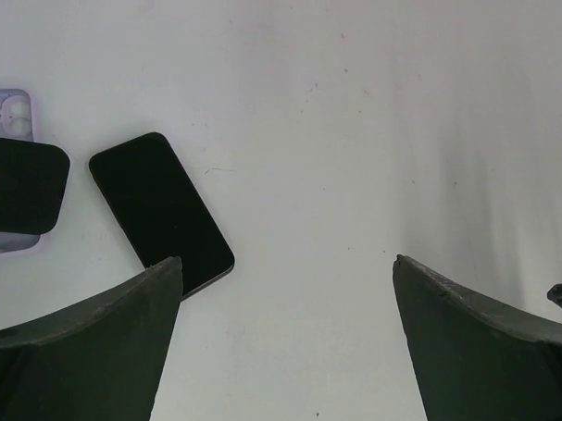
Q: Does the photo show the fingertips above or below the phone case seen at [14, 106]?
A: below
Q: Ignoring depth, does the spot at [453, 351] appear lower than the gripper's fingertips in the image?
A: yes
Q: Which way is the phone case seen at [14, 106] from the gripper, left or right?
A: left
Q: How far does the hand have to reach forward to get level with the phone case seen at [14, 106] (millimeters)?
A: 200
